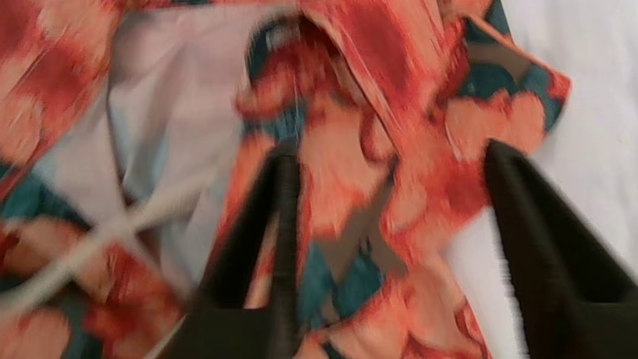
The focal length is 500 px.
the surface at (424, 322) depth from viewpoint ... 287 mm
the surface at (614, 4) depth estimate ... 274 mm
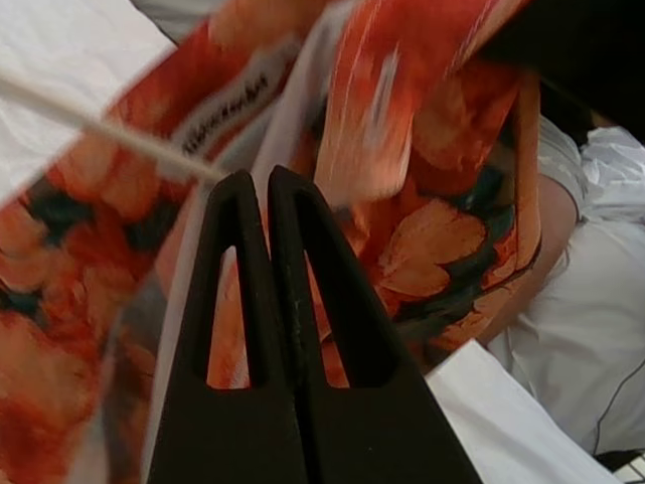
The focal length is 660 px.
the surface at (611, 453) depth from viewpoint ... 1292 mm
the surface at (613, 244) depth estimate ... 1336 mm
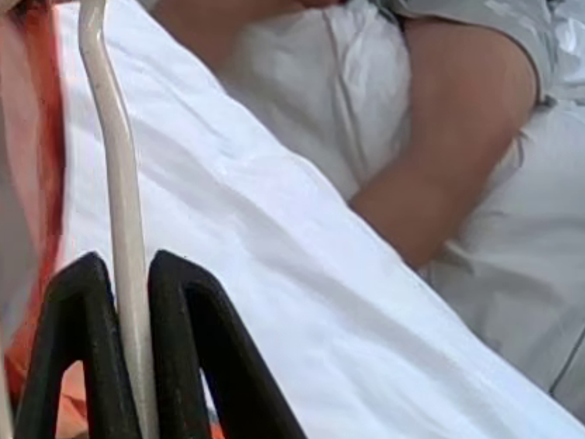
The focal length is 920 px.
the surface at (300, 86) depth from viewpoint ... 1252 mm
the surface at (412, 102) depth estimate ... 1269 mm
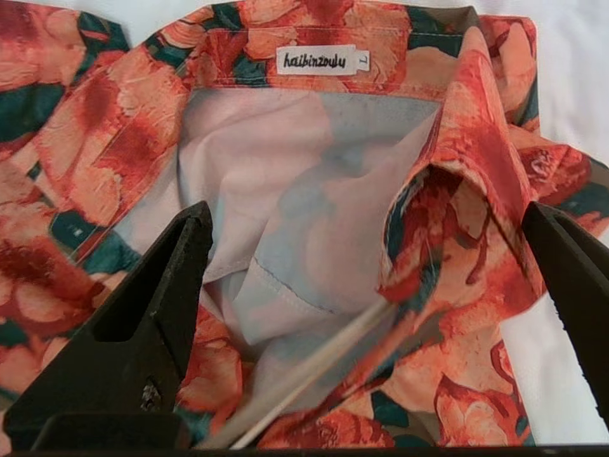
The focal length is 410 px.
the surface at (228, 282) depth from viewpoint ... 270 mm
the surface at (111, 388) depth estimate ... 67 mm
